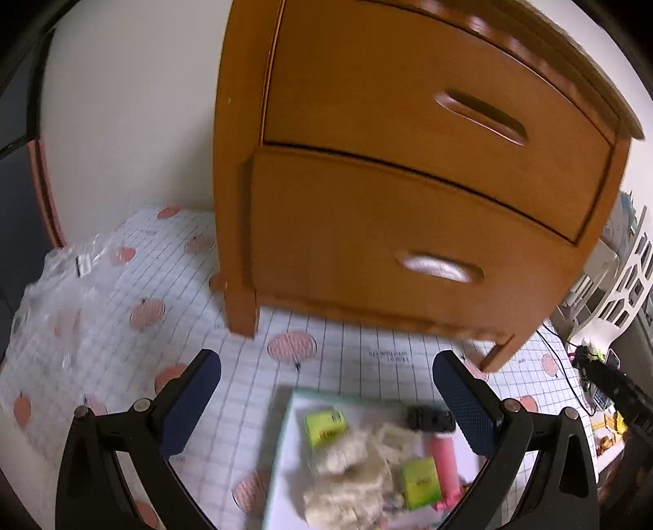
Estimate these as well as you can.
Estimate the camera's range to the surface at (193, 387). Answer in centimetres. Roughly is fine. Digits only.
8

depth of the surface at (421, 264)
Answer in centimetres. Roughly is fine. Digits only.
24

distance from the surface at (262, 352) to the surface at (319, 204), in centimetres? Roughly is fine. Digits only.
23

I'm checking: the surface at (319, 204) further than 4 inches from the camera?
Yes.

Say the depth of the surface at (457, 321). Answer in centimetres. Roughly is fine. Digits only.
29

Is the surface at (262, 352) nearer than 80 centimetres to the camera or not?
Yes.

